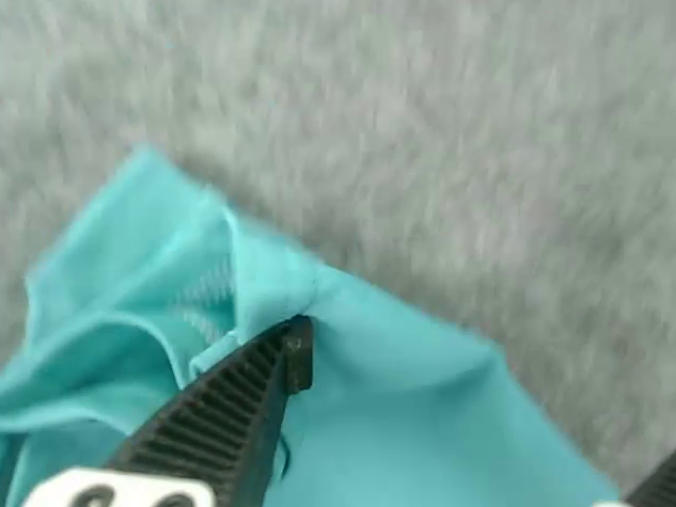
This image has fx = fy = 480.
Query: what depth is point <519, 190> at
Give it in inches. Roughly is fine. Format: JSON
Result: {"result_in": 6}
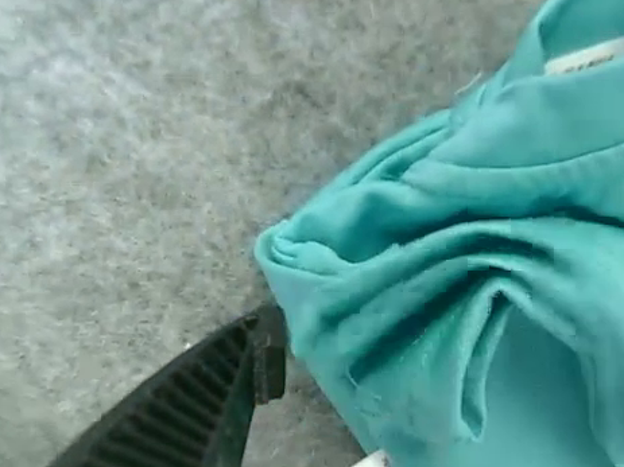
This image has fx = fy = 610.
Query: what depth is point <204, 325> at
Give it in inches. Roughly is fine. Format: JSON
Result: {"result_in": 7}
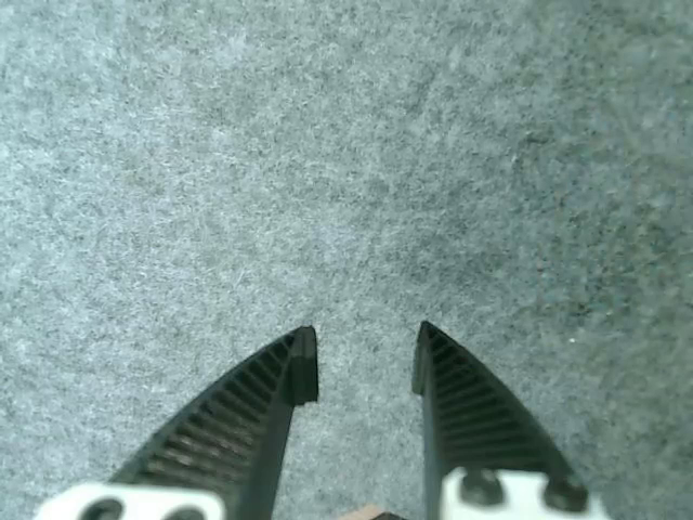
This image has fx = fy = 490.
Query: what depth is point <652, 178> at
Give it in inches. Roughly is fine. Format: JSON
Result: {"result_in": 7}
